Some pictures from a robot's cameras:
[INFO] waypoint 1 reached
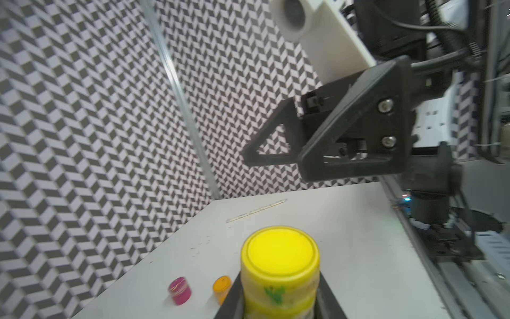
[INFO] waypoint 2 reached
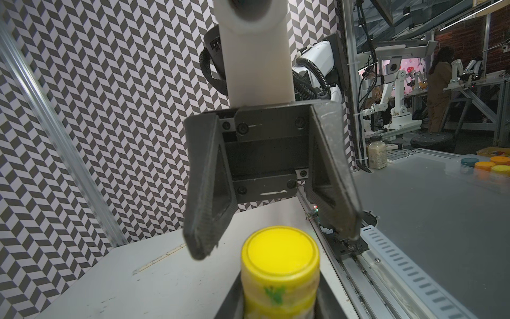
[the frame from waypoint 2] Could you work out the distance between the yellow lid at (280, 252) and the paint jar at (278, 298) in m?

0.015

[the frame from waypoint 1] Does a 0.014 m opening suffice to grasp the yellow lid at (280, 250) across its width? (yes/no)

no

